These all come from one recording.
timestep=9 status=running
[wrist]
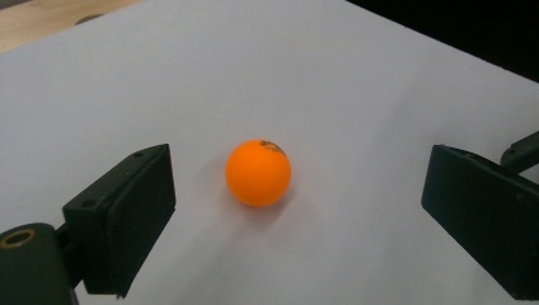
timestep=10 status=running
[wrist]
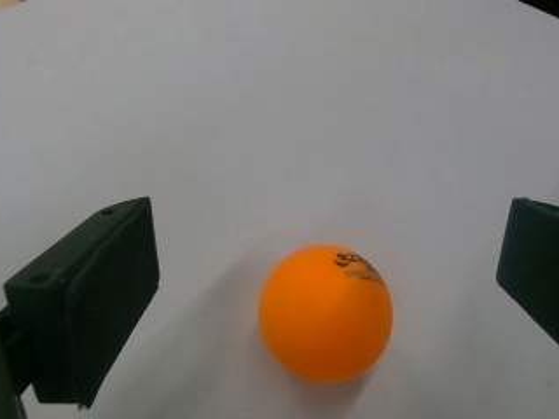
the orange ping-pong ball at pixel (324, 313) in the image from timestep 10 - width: 3.8 cm
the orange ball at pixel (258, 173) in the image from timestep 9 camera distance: 15.5 cm
